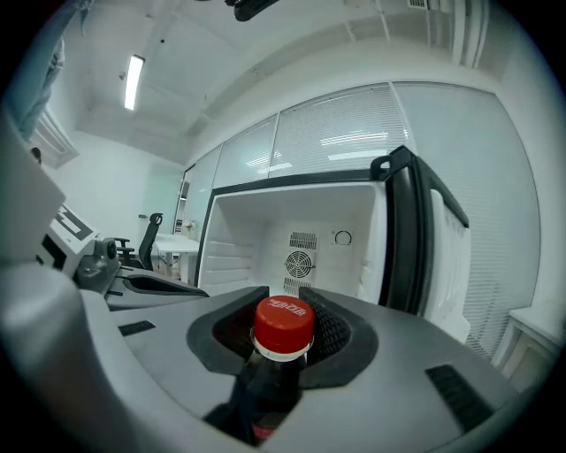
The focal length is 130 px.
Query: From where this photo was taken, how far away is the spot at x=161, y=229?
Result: about 2.69 m
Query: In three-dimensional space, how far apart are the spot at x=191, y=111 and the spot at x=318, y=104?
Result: about 2.99 m
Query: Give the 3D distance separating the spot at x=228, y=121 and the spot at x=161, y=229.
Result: about 3.01 m
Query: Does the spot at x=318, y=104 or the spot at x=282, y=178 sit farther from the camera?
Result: the spot at x=318, y=104
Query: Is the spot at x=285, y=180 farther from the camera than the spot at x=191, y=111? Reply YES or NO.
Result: NO
